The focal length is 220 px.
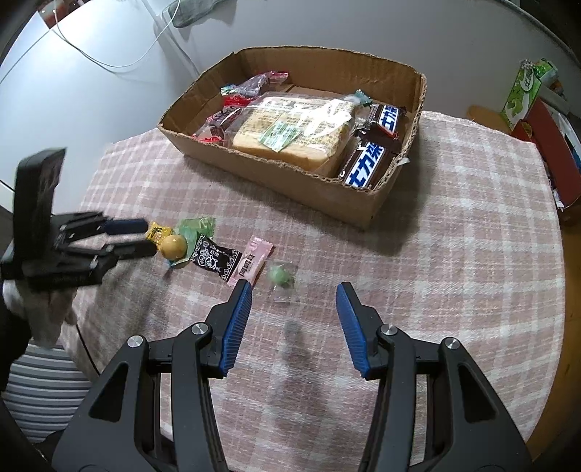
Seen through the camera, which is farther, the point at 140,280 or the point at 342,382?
the point at 140,280

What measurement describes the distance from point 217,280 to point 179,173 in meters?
0.152

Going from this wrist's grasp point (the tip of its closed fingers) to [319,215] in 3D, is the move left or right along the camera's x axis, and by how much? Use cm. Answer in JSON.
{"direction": "right", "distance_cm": 2.3}

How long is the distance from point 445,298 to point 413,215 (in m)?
0.074

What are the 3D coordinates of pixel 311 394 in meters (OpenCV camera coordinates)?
(0.015, 0.123, 0.134)

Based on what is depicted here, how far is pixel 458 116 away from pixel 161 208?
86.9cm

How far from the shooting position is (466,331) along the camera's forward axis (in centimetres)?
12.2

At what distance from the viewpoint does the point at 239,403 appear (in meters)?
0.140

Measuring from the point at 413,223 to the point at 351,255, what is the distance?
5.9 centimetres

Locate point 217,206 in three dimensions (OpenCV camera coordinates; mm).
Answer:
(-75, -23, 217)

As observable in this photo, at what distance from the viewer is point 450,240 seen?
152mm

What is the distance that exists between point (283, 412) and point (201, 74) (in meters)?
0.374

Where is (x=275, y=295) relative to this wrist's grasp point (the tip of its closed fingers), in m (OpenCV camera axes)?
(-0.014, 0.015, 0.042)

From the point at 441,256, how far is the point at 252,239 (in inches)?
6.37

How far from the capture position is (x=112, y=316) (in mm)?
198

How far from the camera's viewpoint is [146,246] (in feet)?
0.572

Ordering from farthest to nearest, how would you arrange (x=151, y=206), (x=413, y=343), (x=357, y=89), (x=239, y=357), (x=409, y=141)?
(x=151, y=206) > (x=357, y=89) > (x=239, y=357) > (x=409, y=141) > (x=413, y=343)

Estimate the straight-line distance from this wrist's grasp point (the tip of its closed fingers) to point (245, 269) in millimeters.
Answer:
65

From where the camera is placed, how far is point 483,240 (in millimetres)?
143

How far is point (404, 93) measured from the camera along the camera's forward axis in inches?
7.20

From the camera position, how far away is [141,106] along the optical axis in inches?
17.87

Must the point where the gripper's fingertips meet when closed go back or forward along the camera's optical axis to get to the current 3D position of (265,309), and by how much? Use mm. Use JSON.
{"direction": "forward", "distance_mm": 39}

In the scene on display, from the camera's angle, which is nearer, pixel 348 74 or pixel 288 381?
pixel 288 381

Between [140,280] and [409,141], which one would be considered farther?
[140,280]

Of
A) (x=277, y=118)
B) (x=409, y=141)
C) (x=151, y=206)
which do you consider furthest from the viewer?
(x=151, y=206)

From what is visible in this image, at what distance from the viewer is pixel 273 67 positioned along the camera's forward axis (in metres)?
0.245

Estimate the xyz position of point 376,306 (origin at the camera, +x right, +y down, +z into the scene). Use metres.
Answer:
(0.062, 0.057, 0.151)
